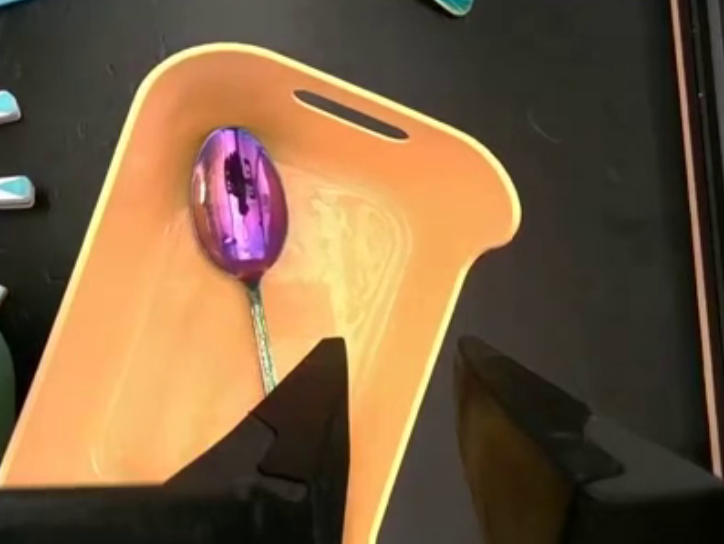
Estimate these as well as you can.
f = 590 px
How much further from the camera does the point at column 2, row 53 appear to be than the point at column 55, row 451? The point at column 2, row 53 is farther by 4.0 cm.
